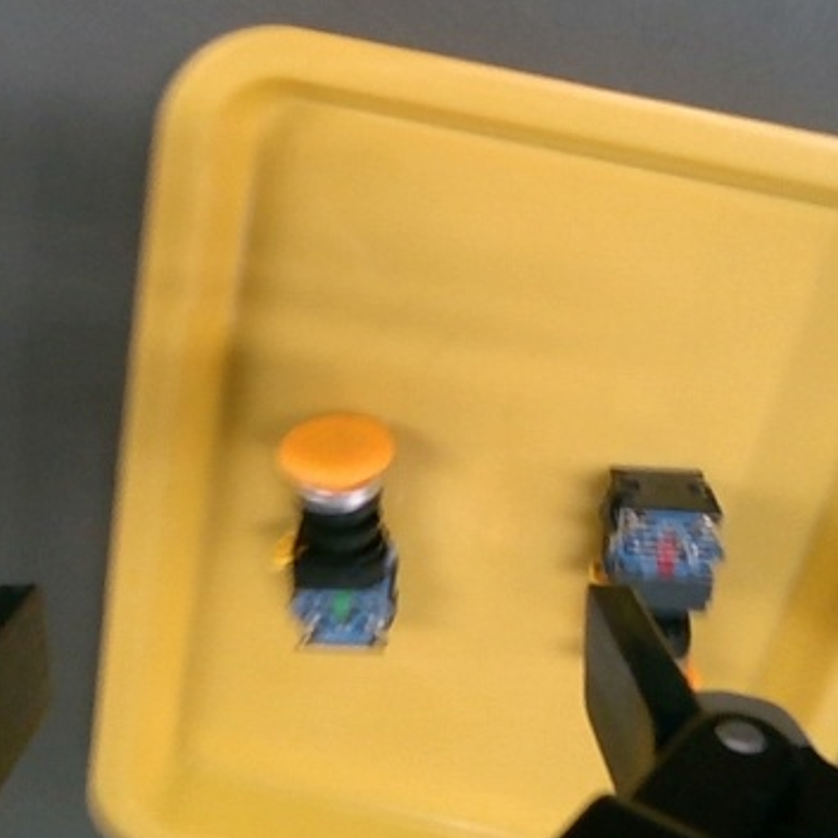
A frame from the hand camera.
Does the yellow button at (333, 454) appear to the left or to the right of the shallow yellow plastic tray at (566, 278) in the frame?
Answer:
Left.
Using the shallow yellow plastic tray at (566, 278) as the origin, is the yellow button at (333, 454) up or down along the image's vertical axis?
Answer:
Down.
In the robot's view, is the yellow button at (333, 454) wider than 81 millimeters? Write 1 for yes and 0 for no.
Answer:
0
